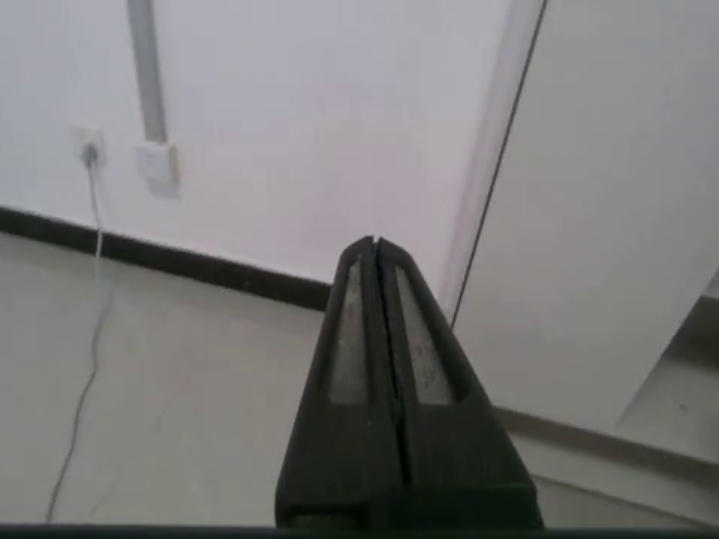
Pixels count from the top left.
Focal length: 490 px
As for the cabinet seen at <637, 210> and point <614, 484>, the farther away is point <614, 484>.
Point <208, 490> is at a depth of 24.8 inches.
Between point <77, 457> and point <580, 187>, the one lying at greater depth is point <77, 457>.
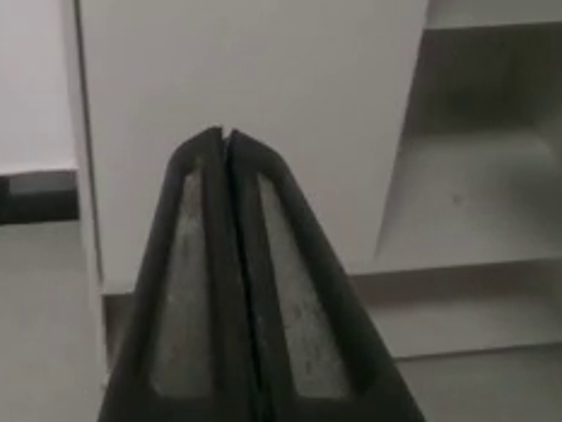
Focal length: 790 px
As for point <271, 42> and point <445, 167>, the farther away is point <445, 167>.
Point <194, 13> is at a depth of 18.6 inches.
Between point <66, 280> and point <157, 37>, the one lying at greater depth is point <66, 280>.
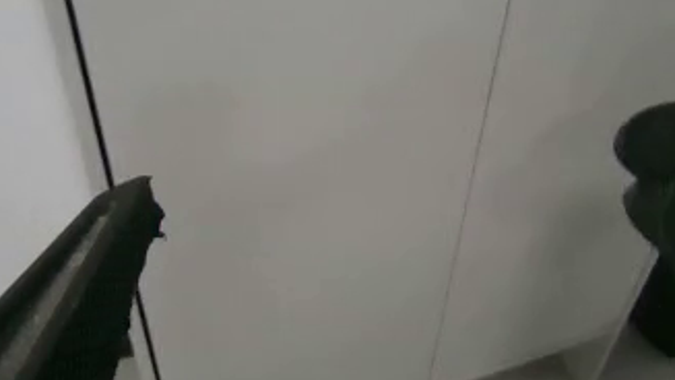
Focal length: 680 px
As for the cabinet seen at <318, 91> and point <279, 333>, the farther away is point <279, 333>.
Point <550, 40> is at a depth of 15.3 inches.
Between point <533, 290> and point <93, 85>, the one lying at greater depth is point <533, 290>.
